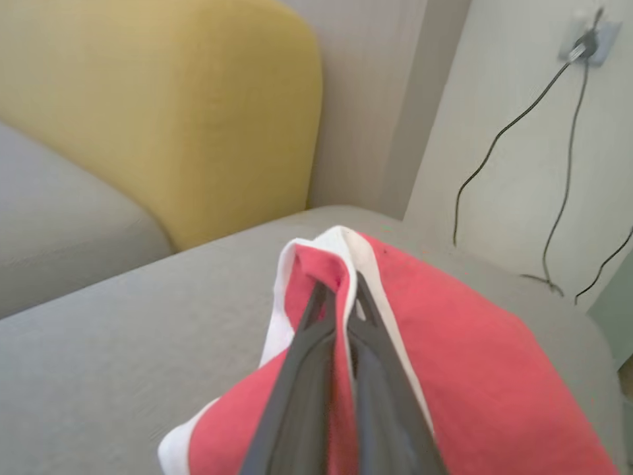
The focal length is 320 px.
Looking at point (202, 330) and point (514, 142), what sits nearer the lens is point (202, 330).
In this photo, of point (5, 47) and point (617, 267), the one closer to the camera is point (617, 267).
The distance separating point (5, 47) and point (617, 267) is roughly 1423 mm.
